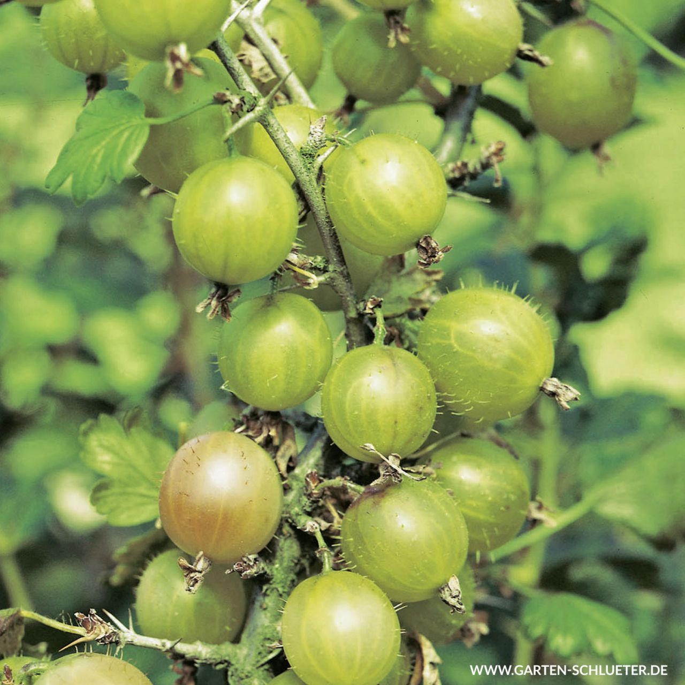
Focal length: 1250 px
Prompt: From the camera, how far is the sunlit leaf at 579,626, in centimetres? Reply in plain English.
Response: The sunlit leaf at 579,626 appears at a camera distance of 24.2 centimetres.

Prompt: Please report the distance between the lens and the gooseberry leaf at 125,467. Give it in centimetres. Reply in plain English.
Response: The gooseberry leaf at 125,467 is at a depth of 22.0 centimetres.

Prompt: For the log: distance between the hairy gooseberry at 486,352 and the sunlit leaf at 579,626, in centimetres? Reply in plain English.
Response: The Euclidean distance from the hairy gooseberry at 486,352 to the sunlit leaf at 579,626 measures 7.9 centimetres.

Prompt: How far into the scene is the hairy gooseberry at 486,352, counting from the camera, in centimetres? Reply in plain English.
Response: The image puts the hairy gooseberry at 486,352 at a depth of 18.9 centimetres.

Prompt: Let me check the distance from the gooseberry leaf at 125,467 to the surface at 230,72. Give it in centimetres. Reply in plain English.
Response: Measured point to point, the gooseberry leaf at 125,467 and the surface at 230,72 are 7.9 centimetres apart.

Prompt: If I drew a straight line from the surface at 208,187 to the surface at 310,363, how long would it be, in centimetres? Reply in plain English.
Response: Taking depth into account, the surface at 208,187 and the surface at 310,363 are 3.1 centimetres apart.

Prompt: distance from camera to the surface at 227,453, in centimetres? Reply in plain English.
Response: The surface at 227,453 appears at a camera distance of 18.0 centimetres.

